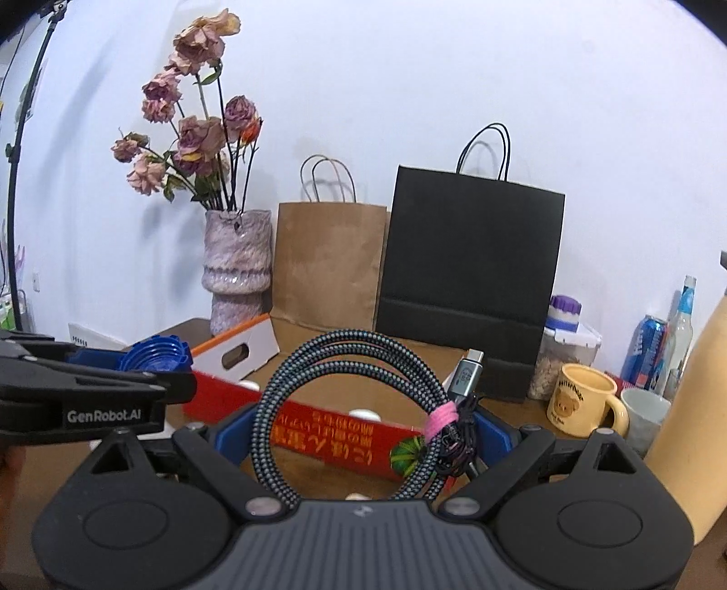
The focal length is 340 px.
**does the camera sit more than 1000 millimeters from pixel 506,130**
no

**does the camera sit more than 870 millimeters from the bear mug at 582,399**
no

**does the camera sit more than 280 millimeters from pixel 609,326**
yes

**does the camera sit more than 230 millimeters from pixel 622,286**
yes

**does the camera sit more than 1000 millimeters from pixel 547,183**
no

